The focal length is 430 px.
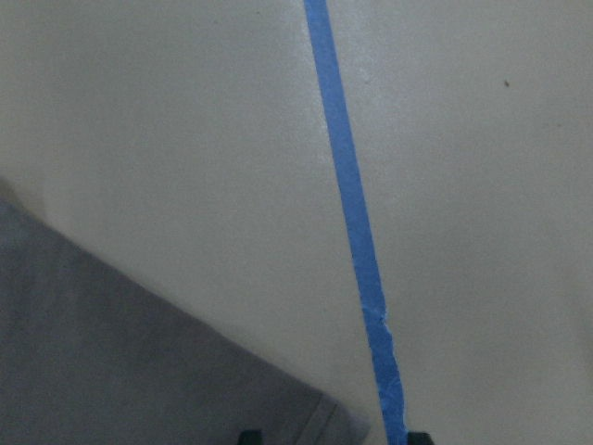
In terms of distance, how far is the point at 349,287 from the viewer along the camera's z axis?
182 millimetres

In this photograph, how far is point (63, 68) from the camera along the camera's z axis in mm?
205

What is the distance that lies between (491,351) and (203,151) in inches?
5.89

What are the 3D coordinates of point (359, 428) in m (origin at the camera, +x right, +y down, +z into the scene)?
(0.025, 0.084, 0.173)

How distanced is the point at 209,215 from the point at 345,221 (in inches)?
2.35

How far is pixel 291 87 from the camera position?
196 millimetres

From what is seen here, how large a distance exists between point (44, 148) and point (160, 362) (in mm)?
112

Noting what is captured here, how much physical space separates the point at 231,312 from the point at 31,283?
91 mm

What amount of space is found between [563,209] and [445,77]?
0.077 m

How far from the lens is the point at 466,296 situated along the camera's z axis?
0.178 meters

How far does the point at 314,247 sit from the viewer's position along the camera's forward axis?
185mm

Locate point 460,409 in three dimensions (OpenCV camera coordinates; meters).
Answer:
(0.066, 0.076, 0.172)

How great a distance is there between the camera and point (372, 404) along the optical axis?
174mm

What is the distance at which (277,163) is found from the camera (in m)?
0.191

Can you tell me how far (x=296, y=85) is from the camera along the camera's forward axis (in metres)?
0.196

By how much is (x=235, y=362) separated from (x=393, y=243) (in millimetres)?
83

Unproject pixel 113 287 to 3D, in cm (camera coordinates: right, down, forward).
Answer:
(-8.0, 2.9, 18.7)

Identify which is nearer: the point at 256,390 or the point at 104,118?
the point at 256,390

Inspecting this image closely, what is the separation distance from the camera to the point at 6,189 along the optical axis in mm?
197

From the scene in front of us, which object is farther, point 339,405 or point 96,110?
point 96,110
